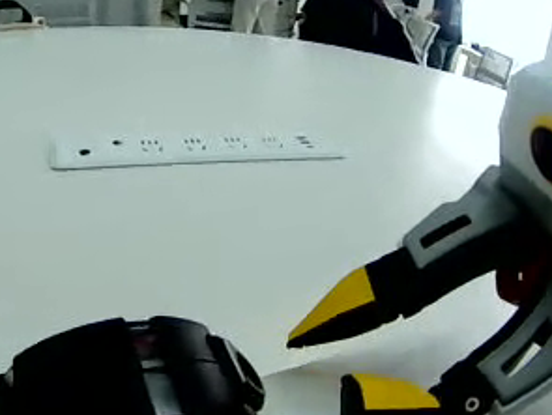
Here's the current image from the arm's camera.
I need to know which of the surface at (186, 352) and the surface at (217, 251) is farther from the camera.
Answer: The surface at (217, 251), I'd say.
distance from camera to the surface at (156, 57)? Roughly is fine.
Answer: It's 600 mm away.
Tell me the distance between the camera and the surface at (186, 227). Roughly is fine.
Answer: Maybe 269 mm.
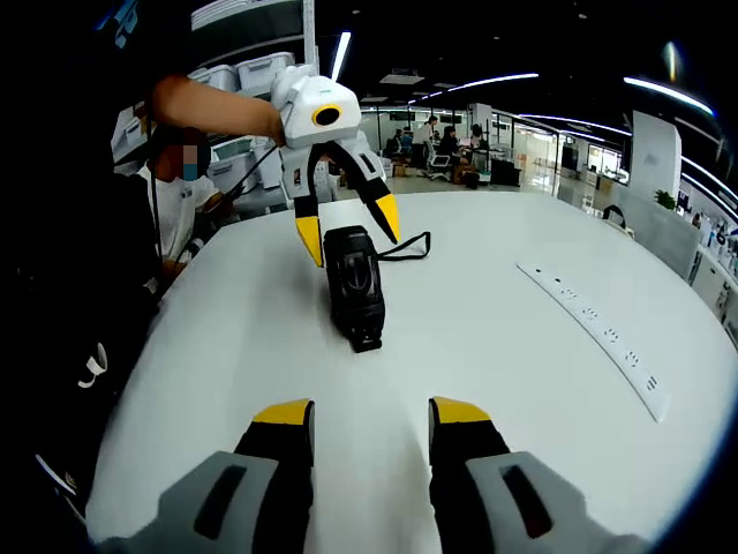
I need to know which of the surface at (239, 381) and the surface at (461, 202) is farther from the camera.
Answer: The surface at (461, 202), I'd say.
distance from camera to the surface at (218, 244)? Roughly is fine.
Answer: It's 466 mm away.
Tell me the distance between the camera and the surface at (364, 146). Roughly is fine.
Answer: Maybe 229 mm.
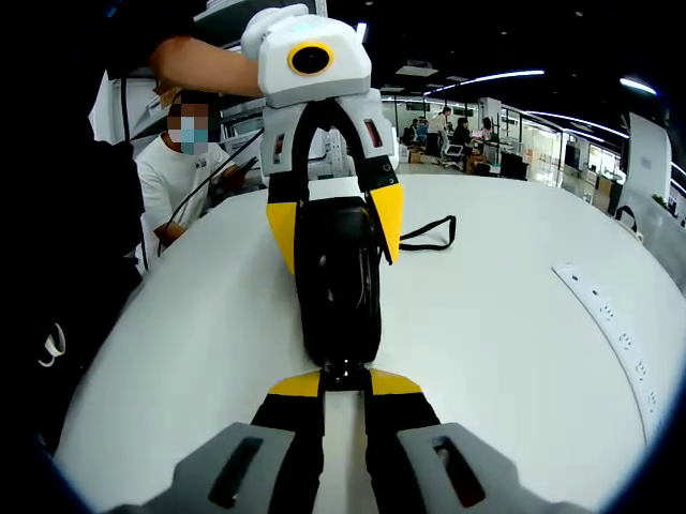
I need to know which of the surface at (292, 275) and the surface at (390, 259) is farther from the camera.
Answer: The surface at (292, 275), I'd say.
distance from camera to the surface at (452, 156)? Roughly is fine.
Answer: It's 3773 mm away.
Tell me the distance between the camera and the surface at (359, 438). Roughly is fine.
Answer: Maybe 92 mm.
